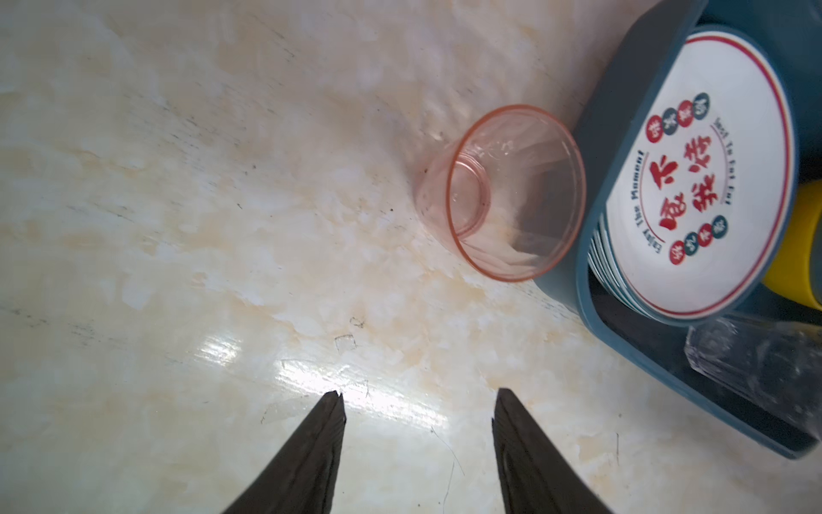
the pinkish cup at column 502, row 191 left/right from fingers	Right 6.7 cm
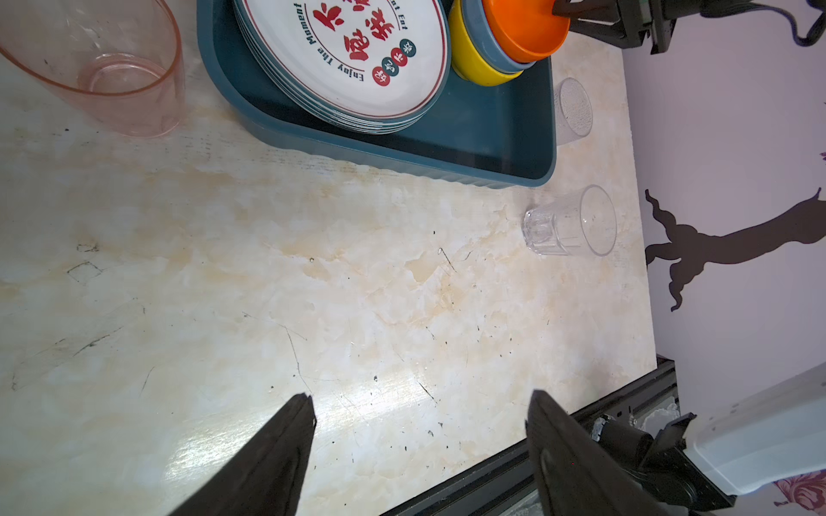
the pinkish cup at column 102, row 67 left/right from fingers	Left 22.0 cm
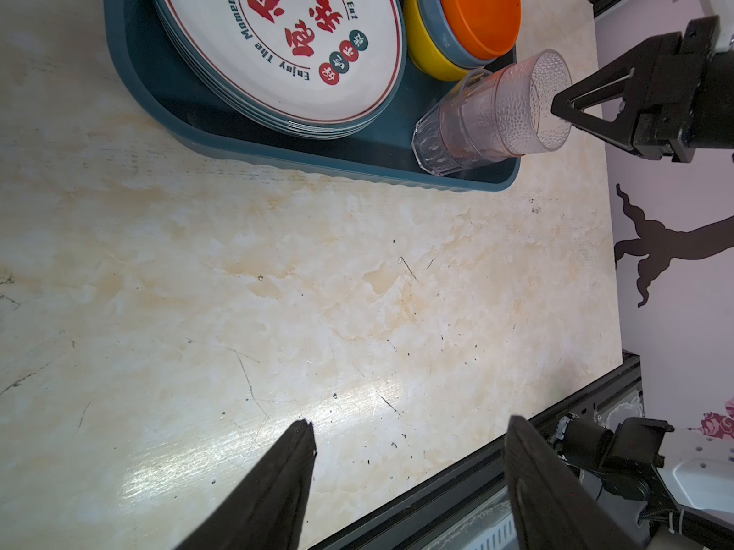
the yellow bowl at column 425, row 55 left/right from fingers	Right 2.5 cm
